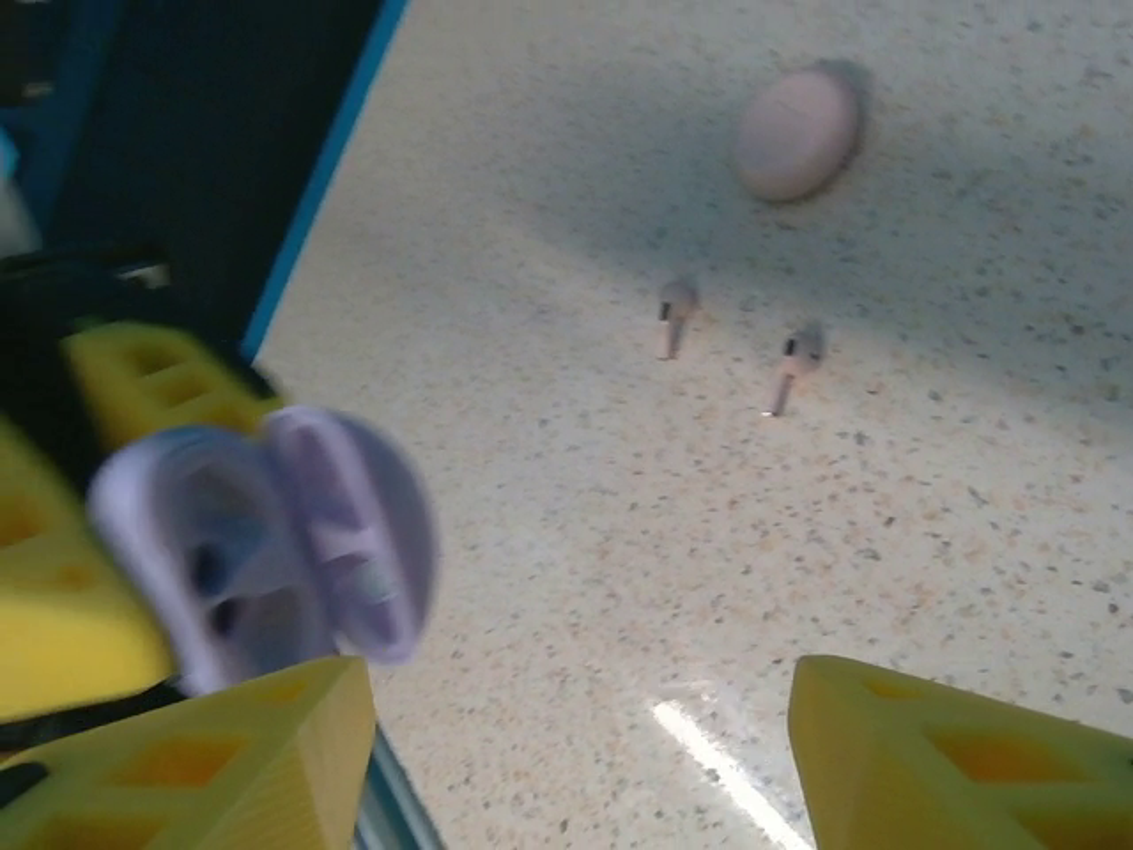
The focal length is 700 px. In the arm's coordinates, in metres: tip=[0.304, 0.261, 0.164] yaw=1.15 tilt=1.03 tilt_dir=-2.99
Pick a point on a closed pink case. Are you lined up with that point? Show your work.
Closed pink case: at (795, 133)
Spot straight below the gripper: (932, 680)
Error right in the picture ≈ -0.009 m
Error up in the picture ≈ 0.189 m
Picture right, in the arm's axes = (cos(yaw), sin(yaw)) = (cos(1.15), sin(1.15)) = (0.408, 0.913)
Picture up, in the arm's axes = (-sin(yaw), cos(yaw)) = (-0.913, 0.408)
Move = error right × picture right + error up × picture up = -0.009 × (0.408, 0.913) + 0.189 × (-0.913, 0.408) = (-0.176, 0.069) m
Target = tip + move = (0.304, 0.261) + (-0.176, 0.069) = (0.128, 0.330) m
Distance to move = √((-0.176)² + 0.069²) = 0.189 m
Lined up (within 0.02 m)? 0.189 ≥ 0.02, so no
